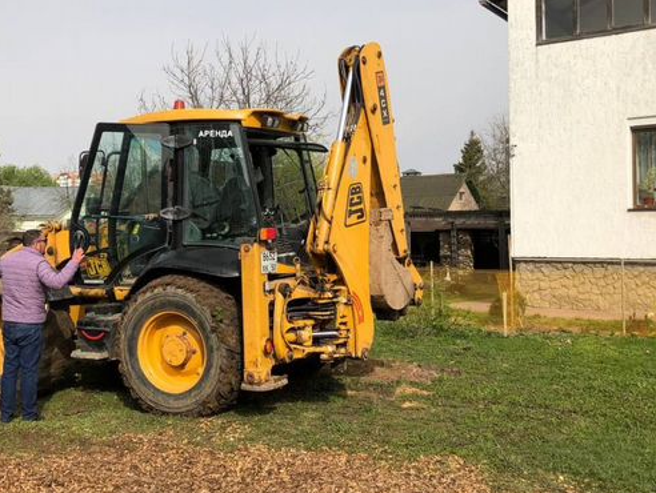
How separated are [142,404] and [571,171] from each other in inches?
432

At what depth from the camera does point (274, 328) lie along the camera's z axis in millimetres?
7001

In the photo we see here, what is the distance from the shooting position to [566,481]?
5.72 metres

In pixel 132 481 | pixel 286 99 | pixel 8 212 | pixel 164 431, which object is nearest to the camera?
pixel 132 481

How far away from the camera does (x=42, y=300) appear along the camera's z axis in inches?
294

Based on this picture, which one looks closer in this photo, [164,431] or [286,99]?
[164,431]

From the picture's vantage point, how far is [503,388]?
28.7 feet

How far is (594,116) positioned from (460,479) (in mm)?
11437

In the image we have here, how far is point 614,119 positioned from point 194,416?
11196 mm

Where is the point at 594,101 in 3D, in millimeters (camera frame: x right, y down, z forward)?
(5085, -2778, 15556)

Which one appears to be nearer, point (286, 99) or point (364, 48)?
point (364, 48)

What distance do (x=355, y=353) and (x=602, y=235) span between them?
949cm

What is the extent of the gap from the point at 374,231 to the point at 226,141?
1.79 meters

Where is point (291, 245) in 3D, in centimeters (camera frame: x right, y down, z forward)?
(-37, -1, 795)

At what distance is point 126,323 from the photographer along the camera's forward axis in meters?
7.38

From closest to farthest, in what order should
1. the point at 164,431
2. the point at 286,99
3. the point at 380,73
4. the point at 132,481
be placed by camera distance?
the point at 132,481, the point at 164,431, the point at 380,73, the point at 286,99

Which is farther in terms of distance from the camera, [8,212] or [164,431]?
[8,212]

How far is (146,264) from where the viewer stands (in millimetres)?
7736

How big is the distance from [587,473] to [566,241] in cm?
1055

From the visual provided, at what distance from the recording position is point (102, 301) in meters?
7.99

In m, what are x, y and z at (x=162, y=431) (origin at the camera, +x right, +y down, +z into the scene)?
(-1.42, 1.57, 6.85)

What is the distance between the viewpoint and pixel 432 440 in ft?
21.9

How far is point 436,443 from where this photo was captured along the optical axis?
260 inches
